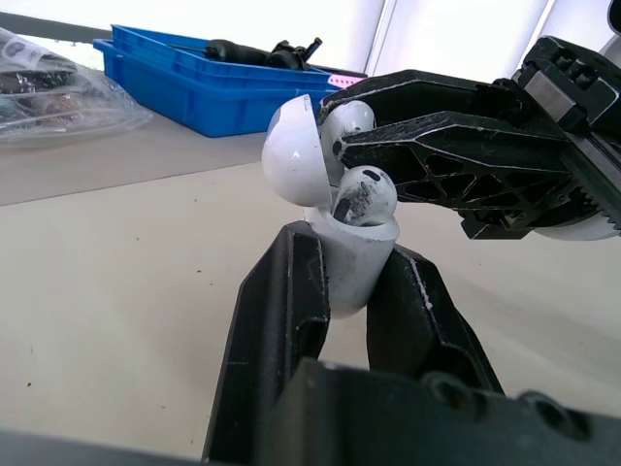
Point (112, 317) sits 7.2in from the camera.
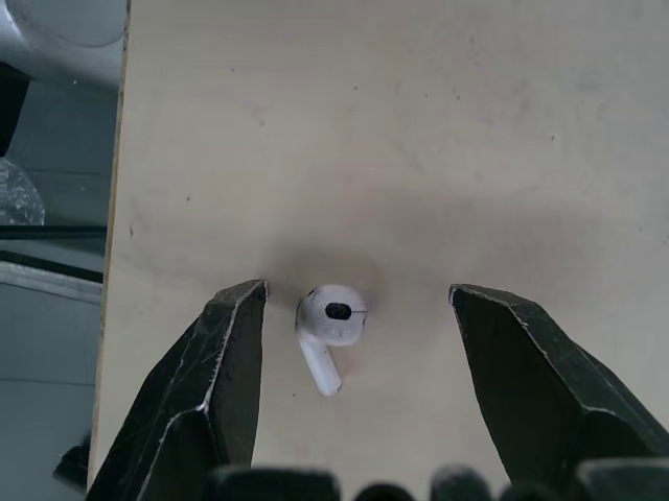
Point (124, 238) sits 4.0in from the camera.
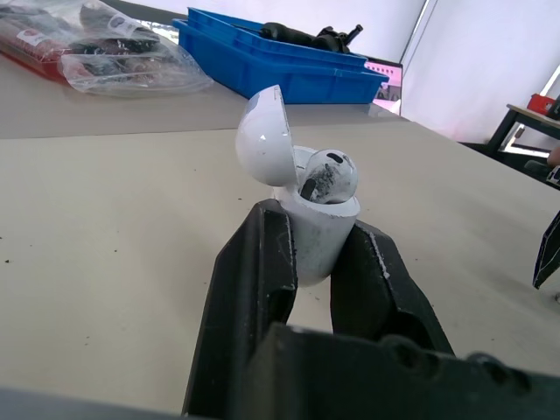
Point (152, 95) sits 15.8in from the camera.
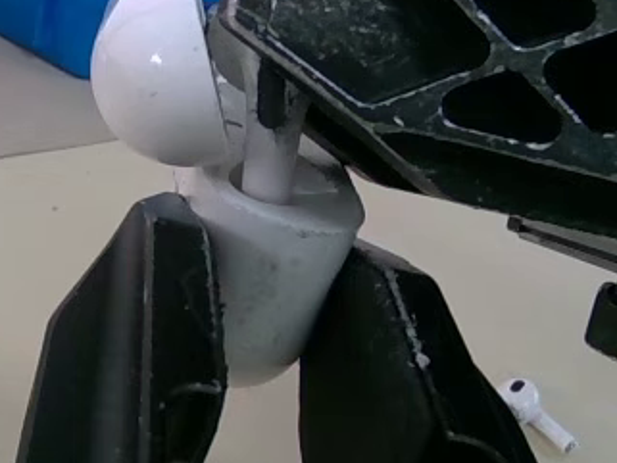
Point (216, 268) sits 2.9in from the camera.
